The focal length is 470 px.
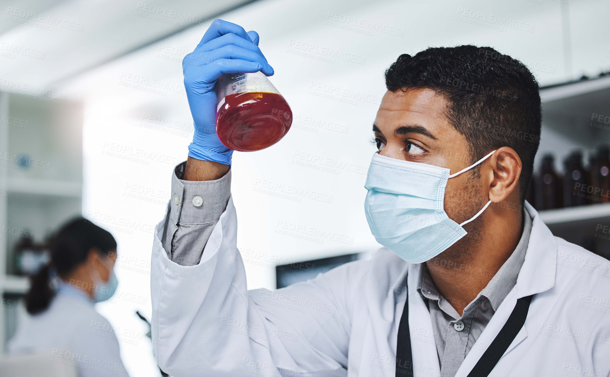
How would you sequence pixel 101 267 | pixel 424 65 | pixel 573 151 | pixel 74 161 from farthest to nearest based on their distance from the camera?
pixel 74 161 > pixel 101 267 > pixel 573 151 > pixel 424 65

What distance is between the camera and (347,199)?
11.1ft

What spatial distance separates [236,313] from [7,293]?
8.05 feet

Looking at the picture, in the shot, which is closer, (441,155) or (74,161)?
(441,155)

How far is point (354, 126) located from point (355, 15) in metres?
0.84

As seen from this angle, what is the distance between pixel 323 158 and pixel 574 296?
98.3 inches

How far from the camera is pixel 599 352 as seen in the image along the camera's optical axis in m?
1.00

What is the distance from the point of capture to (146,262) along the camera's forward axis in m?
4.12

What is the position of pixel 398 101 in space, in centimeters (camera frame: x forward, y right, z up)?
(128, 26, 24)

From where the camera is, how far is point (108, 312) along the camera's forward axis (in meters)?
3.91

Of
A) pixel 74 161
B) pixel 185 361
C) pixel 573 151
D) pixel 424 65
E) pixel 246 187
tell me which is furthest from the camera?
pixel 246 187

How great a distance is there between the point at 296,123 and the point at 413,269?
2.40 m

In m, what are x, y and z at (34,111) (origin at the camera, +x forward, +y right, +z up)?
(3.12, -1.80, 0.51)

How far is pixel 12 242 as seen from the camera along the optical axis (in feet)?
9.72

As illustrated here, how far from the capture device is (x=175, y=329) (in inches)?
41.5

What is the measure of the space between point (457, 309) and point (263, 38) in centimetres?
246

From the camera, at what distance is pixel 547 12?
260 cm

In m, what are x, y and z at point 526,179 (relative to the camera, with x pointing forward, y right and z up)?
(1.35, 0.64, 0.03)

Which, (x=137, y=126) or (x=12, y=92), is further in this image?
(x=137, y=126)

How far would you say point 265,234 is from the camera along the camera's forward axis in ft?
12.2

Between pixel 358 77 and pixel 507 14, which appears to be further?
pixel 358 77

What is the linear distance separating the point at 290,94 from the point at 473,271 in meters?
2.68

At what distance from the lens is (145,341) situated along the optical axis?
3873mm
